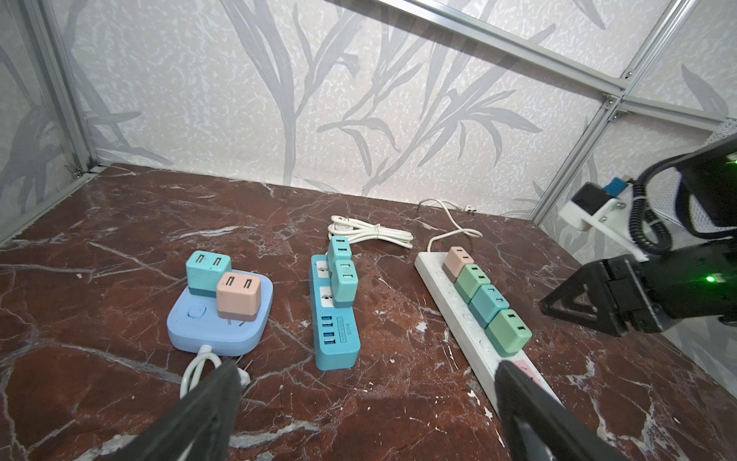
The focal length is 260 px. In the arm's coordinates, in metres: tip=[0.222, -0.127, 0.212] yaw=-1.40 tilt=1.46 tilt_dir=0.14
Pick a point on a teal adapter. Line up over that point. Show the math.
Teal adapter: at (208, 264)
Spot straight below the gripper: below the picture
Gap right in the picture ≈ -0.142 m
Gap up in the picture ≈ 0.173 m
Picture right, in the arm's axes = (cos(yaw), sin(yaw)) = (cos(-1.40), sin(-1.40)) = (0.170, -0.985)
Picture up, in the arm's axes = (-sin(yaw), cos(yaw)) = (0.985, 0.170)
Move = gap right × picture right + gap up × picture up = -0.142 × (0.170, -0.985) + 0.173 × (0.985, 0.170) = (0.146, 0.169) m
Target = tip + move = (0.222, -0.127) + (0.146, 0.169) = (0.368, 0.042) m
Length of the move = √(0.146² + 0.169²) = 0.223 m
Lined up before moving (within 0.02 m)? 0.223 ≥ 0.02, so no
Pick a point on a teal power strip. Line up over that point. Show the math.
Teal power strip: at (334, 320)
Spot straight below the gripper: below the picture
Gap right in the picture ≈ 0.010 m
Gap up in the picture ≈ 0.165 m
Picture right, in the arm's axes = (cos(yaw), sin(yaw)) = (cos(-1.40), sin(-1.40)) = (0.170, -0.985)
Picture up, in the arm's axes = (-sin(yaw), cos(yaw)) = (0.985, 0.170)
Move = gap right × picture right + gap up × picture up = 0.010 × (0.170, -0.985) + 0.165 × (0.985, 0.170) = (0.164, 0.018) m
Target = tip + move = (0.222, -0.127) + (0.164, 0.018) = (0.386, -0.109) m
Length of the move = √(0.164² + 0.018²) = 0.165 m
Lined up before moving (within 0.02 m)? 0.165 ≥ 0.02, so no
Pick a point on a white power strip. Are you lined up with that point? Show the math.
White power strip: at (477, 348)
Spot straight below the gripper: below the picture
Gap right in the picture ≈ 0.209 m
Gap up in the picture ≈ 0.160 m
Picture right, in the arm's axes = (cos(yaw), sin(yaw)) = (cos(-1.40), sin(-1.40)) = (0.170, -0.985)
Picture up, in the arm's axes = (-sin(yaw), cos(yaw)) = (0.985, 0.170)
Move = gap right × picture right + gap up × picture up = 0.209 × (0.170, -0.985) + 0.160 × (0.985, 0.170) = (0.193, -0.179) m
Target = tip + move = (0.222, -0.127) + (0.193, -0.179) = (0.415, -0.306) m
Length of the move = √(0.193² + (-0.179)²) = 0.263 m
Lined up (within 0.02 m)? 0.263 ≥ 0.02, so no
